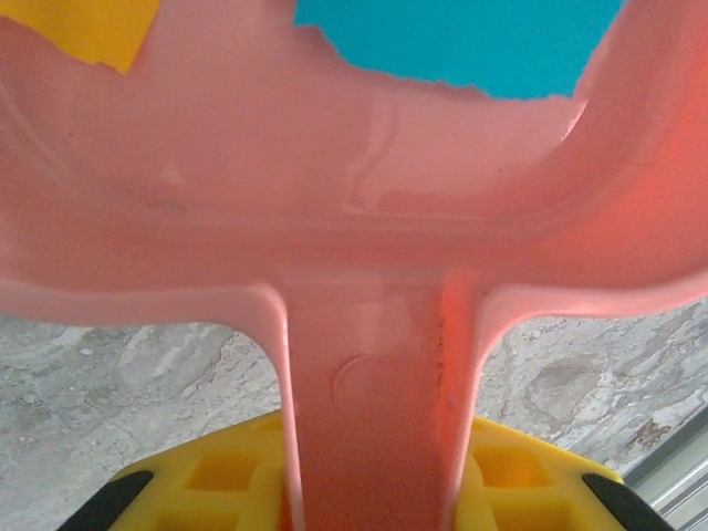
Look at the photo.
In this image, which is closer: the pink dustpan at x=354, y=221 or the surface at x=250, y=407?

The pink dustpan at x=354, y=221.

Range to the surface at x=552, y=148 in cm?

9.6 centimeters.

Note to self: check how much farther the surface at x=209, y=363 is from the camera than the surface at x=505, y=80. Use cm.

3.9 centimeters.

how far away is the surface at x=528, y=131 from the camera in this shot
Use cm.

9.4 centimeters.

Estimate the camera's range to the surface at x=54, y=60. Use cm.

7.8 centimeters.

depth of the surface at x=195, y=125
Use cm.

8.5 centimeters.

